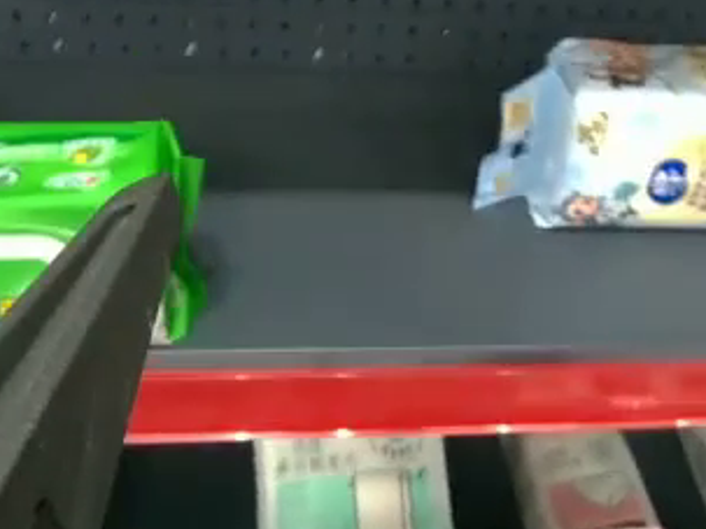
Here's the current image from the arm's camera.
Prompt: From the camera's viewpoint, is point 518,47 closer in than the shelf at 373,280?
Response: no

